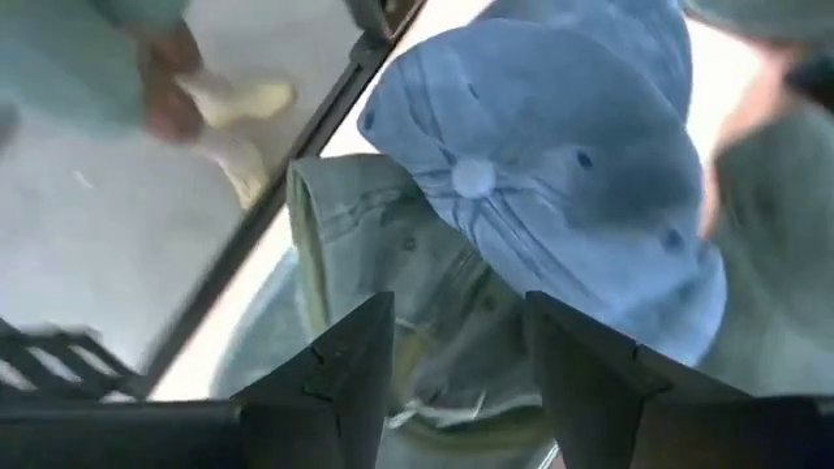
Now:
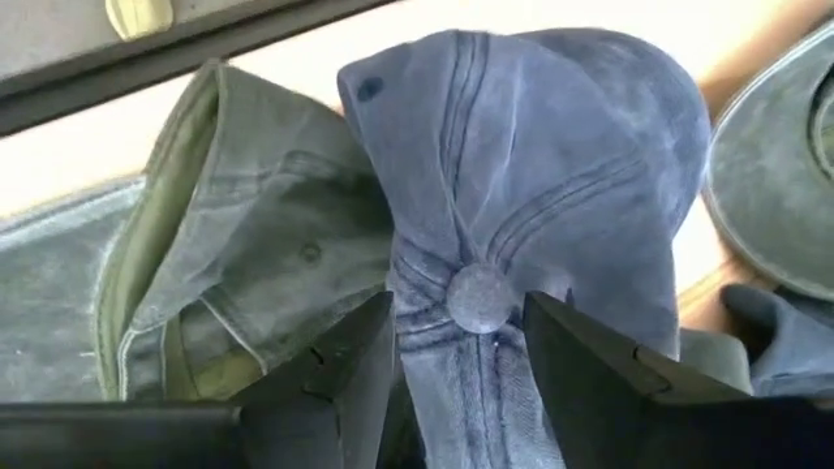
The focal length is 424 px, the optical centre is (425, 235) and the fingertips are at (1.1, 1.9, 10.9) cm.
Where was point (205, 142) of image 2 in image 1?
[310, 208]
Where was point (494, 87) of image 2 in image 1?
[435, 70]
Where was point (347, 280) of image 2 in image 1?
[441, 252]
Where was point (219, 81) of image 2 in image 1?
[299, 172]
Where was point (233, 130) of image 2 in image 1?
[321, 192]
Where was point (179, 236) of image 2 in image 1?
[326, 266]
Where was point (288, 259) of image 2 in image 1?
[399, 254]
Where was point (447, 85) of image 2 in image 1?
[402, 87]
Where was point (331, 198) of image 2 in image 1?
[405, 208]
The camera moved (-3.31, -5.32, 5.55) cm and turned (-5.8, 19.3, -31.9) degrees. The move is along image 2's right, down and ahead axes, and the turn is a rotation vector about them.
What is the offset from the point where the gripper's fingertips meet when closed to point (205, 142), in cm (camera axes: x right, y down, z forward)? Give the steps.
In image 1: (310, 208)
Lens distortion: small
With the camera's turn undone = (310, 208) rotated by (5.8, -19.3, 31.9) degrees = (191, 48)
Parallax in y = 48 - 142 = -94 px
Pixels from centre = 48 - 235 = -187 px
Depth = (focal length · move down - pixels from centre · move ahead) / parallax = (424 · (-5.32) - (-187) · 5.55) / (-94) = (-2255.68 - (-1037.85)) / (-94) = -1217.83 / (-94) = 13.0 cm
Right of the camera = (x - centre x) · depth / focal length = (205 - 425) · 13.0 / 424 = -6.7 cm
Down from the camera = (y - centre y) · depth / focal length = (142 - 235) · 13.0 / 424 = -2.9 cm
Offset = (right, down, depth) - fingertips = (-6.7, -2.9, 13.0) - (1.1, 1.9, 10.9) = (-7.8, -4.8, 2.1) cm
Between the fingers? no
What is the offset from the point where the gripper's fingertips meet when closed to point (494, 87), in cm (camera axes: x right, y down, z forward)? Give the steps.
In image 1: (435, 70)
Lens distortion: small
With the camera's turn undone = (435, 70) rotated by (5.8, -19.3, 31.9) degrees = (398, 10)
Parallax in x = 398 - 494 = -96 px
Pixels from centre = 398 - 425 = -27 px
Depth = (focal length · move right - pixels from centre · move ahead) / parallax = (424 · (-3.31) - (-27) · 5.55) / (-96) = (-1403.44 - (-149.85)) / (-96) = -1253.59 / (-96) = 13.1 cm
Right of the camera = (x - centre x) · depth / focal length = (494 - 425) · 13.1 / 424 = 2.1 cm
Down from the camera = (y - centre y) · depth / focal length = (87 - 235) · 13.1 / 424 = -4.6 cm
Offset = (right, down, depth) - fingertips = (2.1, -4.6, 13.1) - (1.1, 1.9, 10.9) = (1.0, -6.5, 2.2) cm
Between the fingers? no
